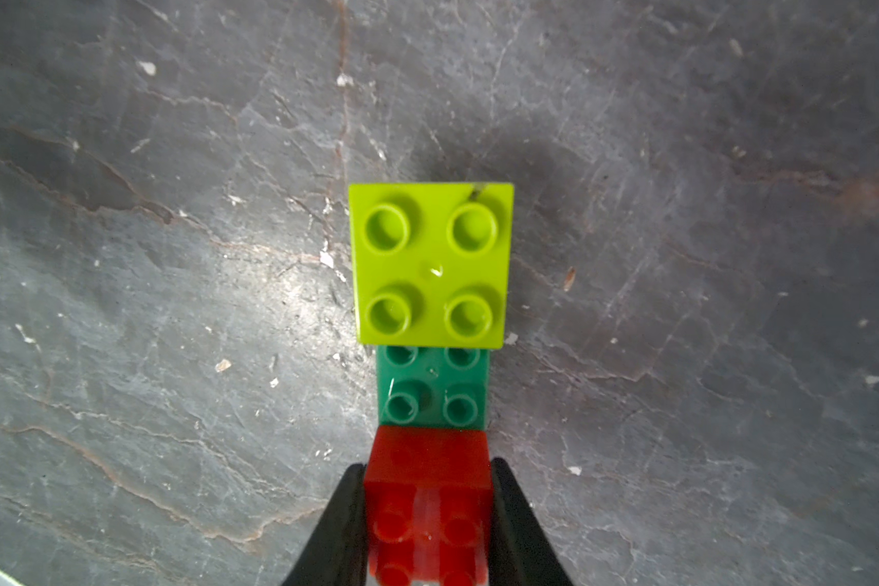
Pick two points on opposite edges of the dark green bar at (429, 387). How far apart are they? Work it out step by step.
True size ≈ 2.9 cm
Edge pixels: (377, 386), (486, 390)
Apparent size = √((486 - 377)² + (390 - 386)²) = 109 px
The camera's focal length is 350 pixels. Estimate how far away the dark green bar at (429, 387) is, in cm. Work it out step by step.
Depth = focal length × true size / apparent size = 350 × 2.9 / 109 = 9.3 cm
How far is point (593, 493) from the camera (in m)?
0.125
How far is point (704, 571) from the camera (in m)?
0.131
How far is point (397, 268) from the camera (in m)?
0.077
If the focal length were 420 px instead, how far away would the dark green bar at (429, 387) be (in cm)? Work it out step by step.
Depth = focal length × true size / apparent size = 420 × 2.9 / 109 = 11.2 cm
